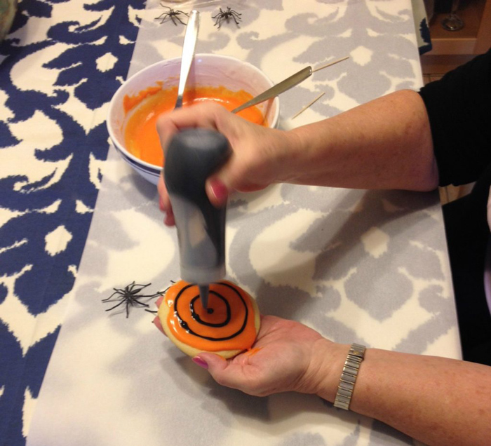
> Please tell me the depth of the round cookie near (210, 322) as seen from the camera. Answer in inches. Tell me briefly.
Looks like 23.8 in.
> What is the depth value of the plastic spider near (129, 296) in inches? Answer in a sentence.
The depth is 25.5 in.
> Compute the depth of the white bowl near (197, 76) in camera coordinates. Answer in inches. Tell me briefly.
About 30.4 in.
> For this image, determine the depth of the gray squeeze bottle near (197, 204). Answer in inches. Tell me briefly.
Estimated at 19.9 in.
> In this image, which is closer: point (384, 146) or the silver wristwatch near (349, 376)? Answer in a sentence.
It's the silver wristwatch near (349, 376).
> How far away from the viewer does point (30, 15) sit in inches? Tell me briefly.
Estimated at 36.6 in.
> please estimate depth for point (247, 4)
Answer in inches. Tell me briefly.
36.2 in, roughly.
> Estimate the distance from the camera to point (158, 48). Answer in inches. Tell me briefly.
34.2 in or so.
